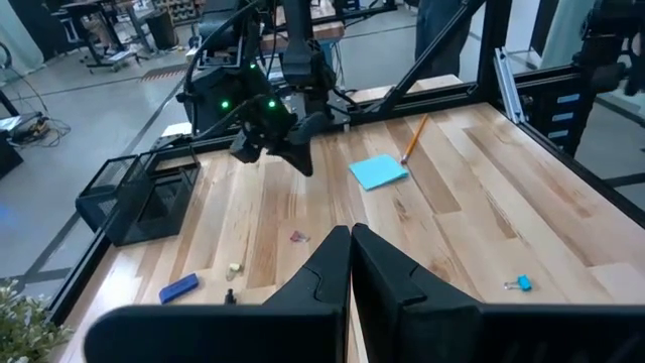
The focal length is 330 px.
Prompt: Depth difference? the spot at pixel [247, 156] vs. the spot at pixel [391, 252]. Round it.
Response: approximately 39 centimetres

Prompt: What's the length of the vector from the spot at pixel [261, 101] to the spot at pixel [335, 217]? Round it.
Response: approximately 19 centimetres

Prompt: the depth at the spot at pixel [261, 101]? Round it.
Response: approximately 43 centimetres

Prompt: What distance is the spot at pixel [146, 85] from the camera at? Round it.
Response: approximately 404 centimetres

